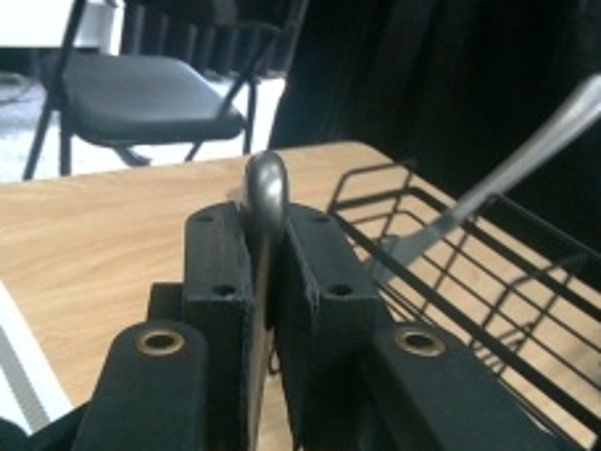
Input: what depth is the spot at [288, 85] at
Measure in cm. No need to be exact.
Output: Somewhere near 154 centimetres.
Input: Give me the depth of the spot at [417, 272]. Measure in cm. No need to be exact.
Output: Roughly 54 centimetres.
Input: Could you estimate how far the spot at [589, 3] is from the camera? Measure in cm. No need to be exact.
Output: Close to 130 centimetres.
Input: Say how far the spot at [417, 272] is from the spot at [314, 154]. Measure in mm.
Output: ~218 millimetres
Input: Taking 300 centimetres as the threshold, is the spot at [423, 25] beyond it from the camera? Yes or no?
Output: No.
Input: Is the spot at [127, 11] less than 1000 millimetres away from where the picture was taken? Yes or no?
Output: No.
